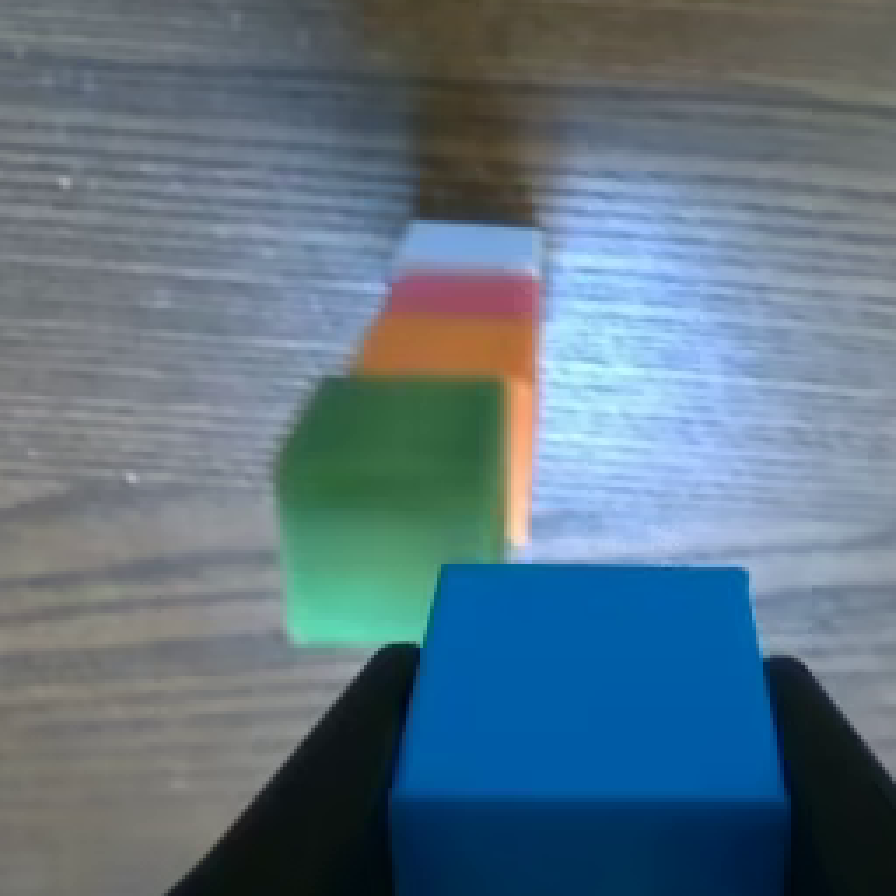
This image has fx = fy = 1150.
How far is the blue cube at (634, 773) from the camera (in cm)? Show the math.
Real span ≈ 2.6 cm
Endpoints: (397, 773), (782, 773)
Span in the image = 782 − 397 = 385 px
Distance = focal length × real span ÷ span in the image = 1150 × 2.6 ÷ 385 = 7.8 cm
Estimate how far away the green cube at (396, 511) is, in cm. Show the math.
Real span ≈ 2.7 cm
Endpoints: (281, 511), (502, 511)
Span in the image = 502 − 281 = 221 px
Distance = focal length × real span ÷ span in the image = 1150 × 2.7 ÷ 221 = 14.0 cm
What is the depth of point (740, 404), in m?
0.24
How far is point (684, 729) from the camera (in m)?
0.08
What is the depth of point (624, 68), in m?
0.22
